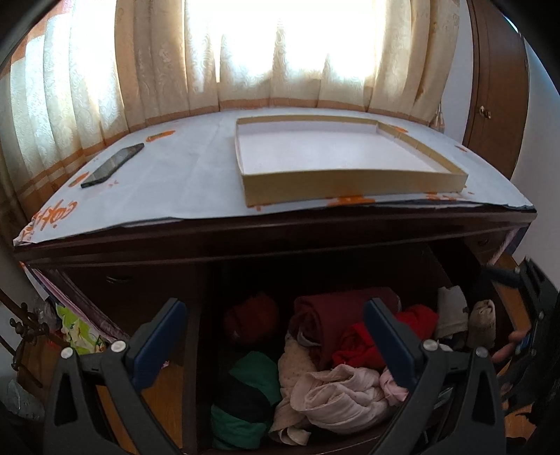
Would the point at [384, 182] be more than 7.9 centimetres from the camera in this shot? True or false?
True
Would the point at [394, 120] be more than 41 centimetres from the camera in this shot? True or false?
True
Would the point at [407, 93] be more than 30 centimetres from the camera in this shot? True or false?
True
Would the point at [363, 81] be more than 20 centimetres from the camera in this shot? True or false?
True
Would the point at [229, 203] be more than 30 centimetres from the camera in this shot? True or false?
False
